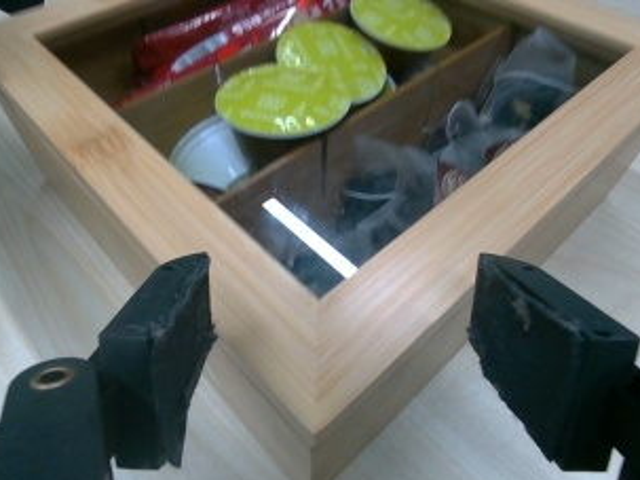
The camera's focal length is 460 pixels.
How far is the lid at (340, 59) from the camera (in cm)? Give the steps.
Actual size: about 5.1 cm
Opposite edges: (288, 31), (383, 83)
Size in pixels = sqrt((383 - 288)^2 + (83 - 31)^2) = 108 px
Depth = focal length * actual size / size in pixels = 460 * 5.1 / 108 = 21.7 cm
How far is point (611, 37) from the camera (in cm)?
19.6
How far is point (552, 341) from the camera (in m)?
0.071
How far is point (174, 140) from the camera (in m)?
0.210
